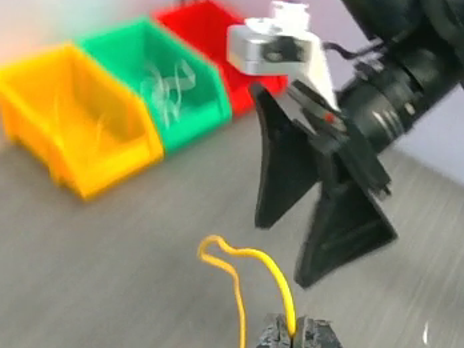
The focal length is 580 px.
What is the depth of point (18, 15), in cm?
66.0
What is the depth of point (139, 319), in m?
0.607
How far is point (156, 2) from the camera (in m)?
0.888
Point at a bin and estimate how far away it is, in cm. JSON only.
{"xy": [75, 118], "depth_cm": 75.4}
